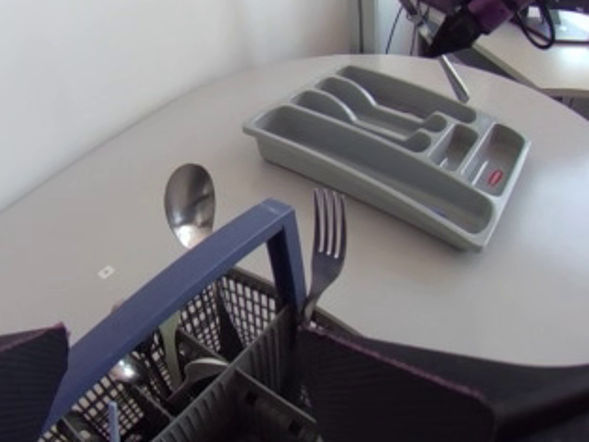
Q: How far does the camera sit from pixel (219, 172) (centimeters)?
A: 60.3 centimeters.
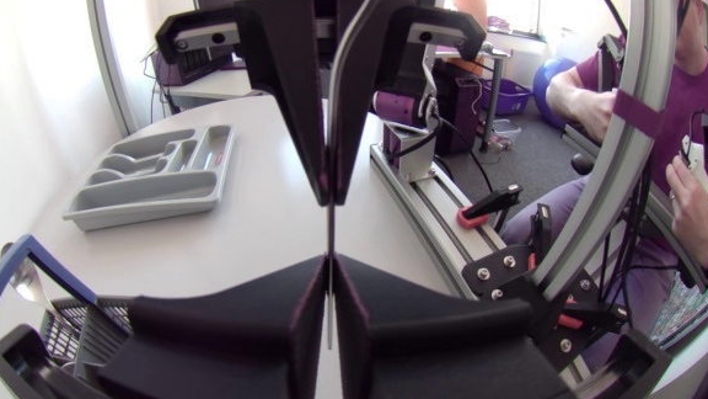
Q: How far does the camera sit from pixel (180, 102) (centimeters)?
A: 113.5 centimeters.
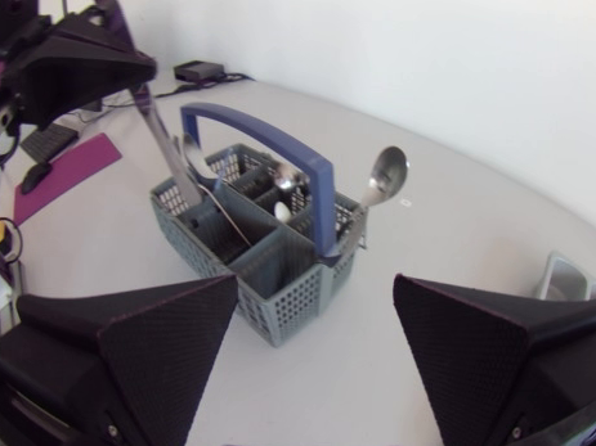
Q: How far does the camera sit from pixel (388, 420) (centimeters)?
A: 24.4 centimeters.
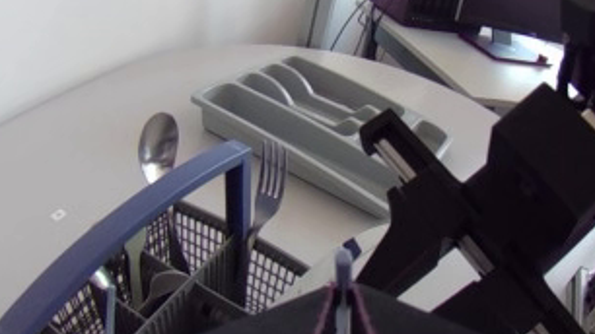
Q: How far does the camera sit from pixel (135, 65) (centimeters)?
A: 85.2 centimeters.
